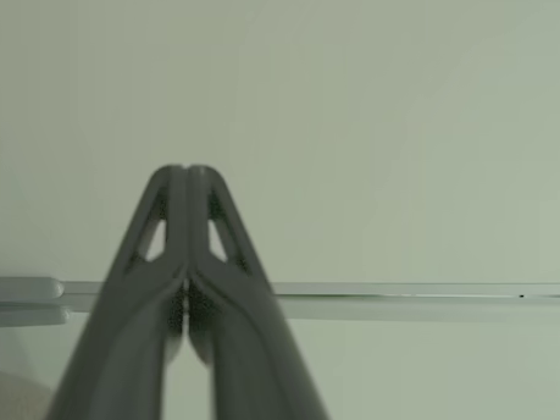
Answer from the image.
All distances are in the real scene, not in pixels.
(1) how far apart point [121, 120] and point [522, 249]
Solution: 57.7 cm.
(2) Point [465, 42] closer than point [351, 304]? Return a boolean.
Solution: True
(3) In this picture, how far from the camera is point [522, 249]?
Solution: 89.9 cm.
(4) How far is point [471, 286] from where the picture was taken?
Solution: 95.0 cm.
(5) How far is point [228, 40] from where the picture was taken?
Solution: 66.0 cm.
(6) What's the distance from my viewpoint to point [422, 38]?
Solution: 67.0 cm.
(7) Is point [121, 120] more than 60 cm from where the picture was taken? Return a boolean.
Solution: True
